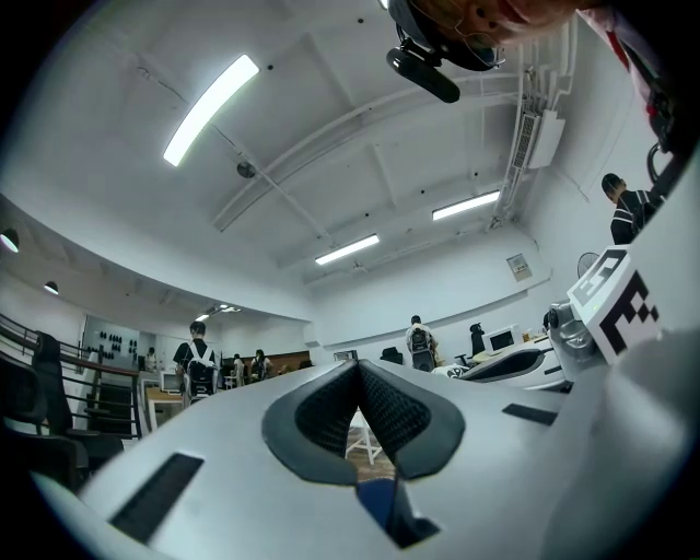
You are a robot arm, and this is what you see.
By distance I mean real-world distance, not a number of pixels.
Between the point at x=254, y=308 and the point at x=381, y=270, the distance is 2.74 m.
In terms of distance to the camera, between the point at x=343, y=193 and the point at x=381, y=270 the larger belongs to the point at x=381, y=270.
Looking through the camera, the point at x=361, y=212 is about 2.77 m away.
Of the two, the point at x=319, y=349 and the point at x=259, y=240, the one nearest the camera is the point at x=259, y=240.
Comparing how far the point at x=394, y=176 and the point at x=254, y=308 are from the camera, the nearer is the point at x=394, y=176.
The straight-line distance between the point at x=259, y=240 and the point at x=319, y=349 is 2.85 m.
